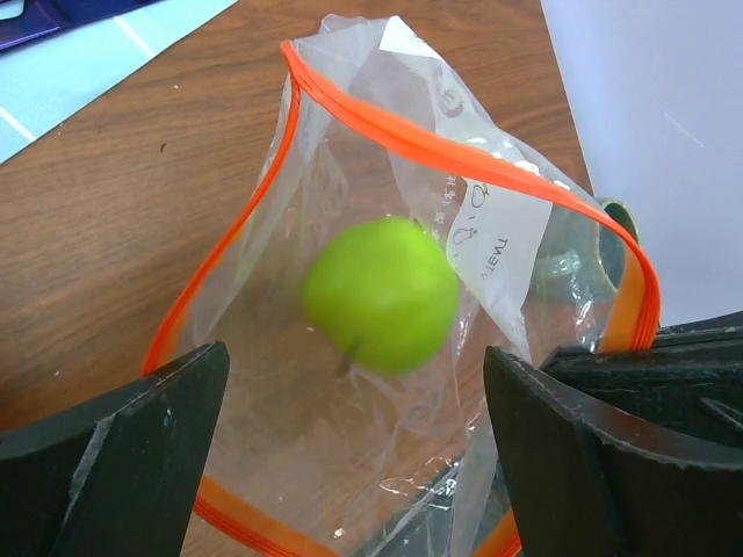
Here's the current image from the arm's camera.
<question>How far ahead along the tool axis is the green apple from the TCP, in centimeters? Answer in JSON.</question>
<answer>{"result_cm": 11.0}</answer>
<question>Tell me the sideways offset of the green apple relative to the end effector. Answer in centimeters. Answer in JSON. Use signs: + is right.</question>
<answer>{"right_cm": 1.0}</answer>
